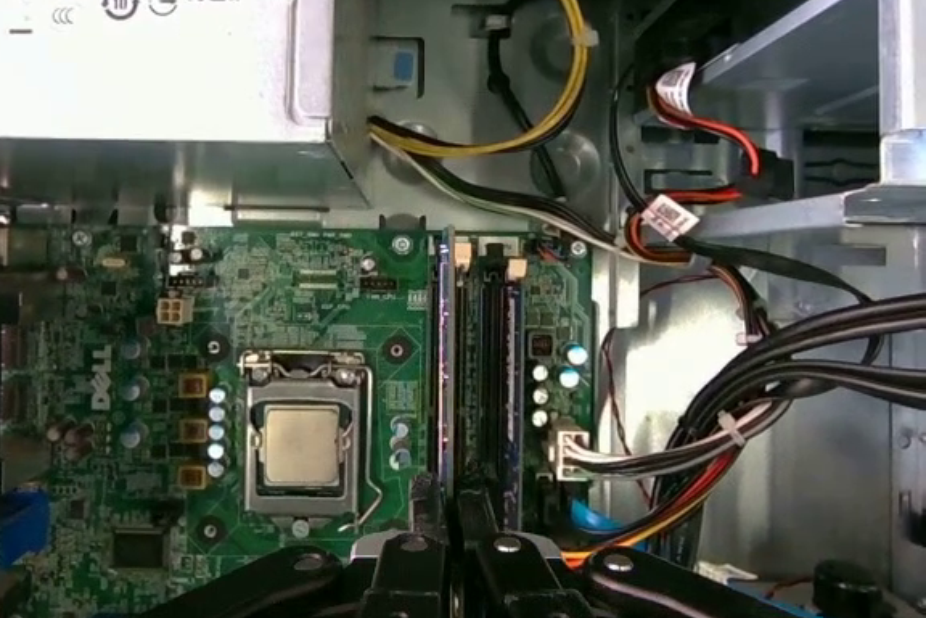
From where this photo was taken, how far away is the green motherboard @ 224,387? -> About 26.0 cm
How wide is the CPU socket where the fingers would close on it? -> About 4.6 cm
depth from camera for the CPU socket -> About 25.6 cm
